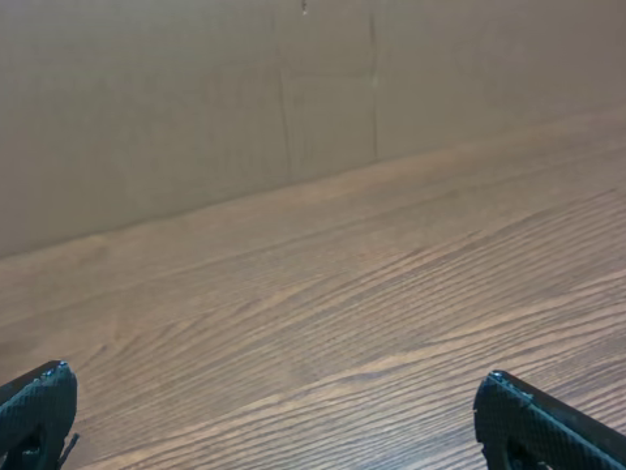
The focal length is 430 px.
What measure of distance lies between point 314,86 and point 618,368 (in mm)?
472

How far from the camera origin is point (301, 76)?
59.0 cm

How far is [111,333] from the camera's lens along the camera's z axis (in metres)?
0.39

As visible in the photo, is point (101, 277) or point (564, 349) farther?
point (101, 277)

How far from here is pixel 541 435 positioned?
0.08m

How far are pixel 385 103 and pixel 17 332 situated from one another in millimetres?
565

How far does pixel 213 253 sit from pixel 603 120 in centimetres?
69.5

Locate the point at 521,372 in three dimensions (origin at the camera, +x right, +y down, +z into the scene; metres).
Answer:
(0.146, 0.097, 0.310)

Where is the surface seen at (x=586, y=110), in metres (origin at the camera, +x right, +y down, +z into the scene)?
(0.498, -0.228, 0.812)

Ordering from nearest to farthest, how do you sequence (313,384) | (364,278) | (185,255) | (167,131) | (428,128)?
(313,384), (364,278), (185,255), (167,131), (428,128)

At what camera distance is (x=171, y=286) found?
0.44 metres

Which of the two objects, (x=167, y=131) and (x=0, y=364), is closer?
(x=0, y=364)

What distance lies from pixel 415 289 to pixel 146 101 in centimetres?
40.0

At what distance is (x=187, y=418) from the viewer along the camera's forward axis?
0.973ft

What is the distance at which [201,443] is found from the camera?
0.912 ft

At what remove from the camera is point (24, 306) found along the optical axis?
0.44 metres

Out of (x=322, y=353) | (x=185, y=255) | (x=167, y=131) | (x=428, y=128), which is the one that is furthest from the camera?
(x=428, y=128)

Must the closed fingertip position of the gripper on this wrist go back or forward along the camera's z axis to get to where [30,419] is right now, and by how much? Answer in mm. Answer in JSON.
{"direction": "back", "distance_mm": 20}

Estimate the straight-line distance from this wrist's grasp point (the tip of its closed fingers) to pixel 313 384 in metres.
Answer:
0.23

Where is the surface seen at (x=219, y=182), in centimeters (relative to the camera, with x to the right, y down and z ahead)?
(-13.8, -7.7, 61.3)

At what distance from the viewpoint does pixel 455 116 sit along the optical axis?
2.344 feet

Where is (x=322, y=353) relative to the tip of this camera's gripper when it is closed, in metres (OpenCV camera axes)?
(0.016, 0.061, 0.247)

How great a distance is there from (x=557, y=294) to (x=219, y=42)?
46.6cm

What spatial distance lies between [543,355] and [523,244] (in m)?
0.16

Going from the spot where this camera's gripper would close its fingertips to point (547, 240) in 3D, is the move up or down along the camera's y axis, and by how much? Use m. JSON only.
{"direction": "up", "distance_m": 0.028}

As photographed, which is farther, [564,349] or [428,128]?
[428,128]

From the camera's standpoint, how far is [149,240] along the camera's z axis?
0.54 metres
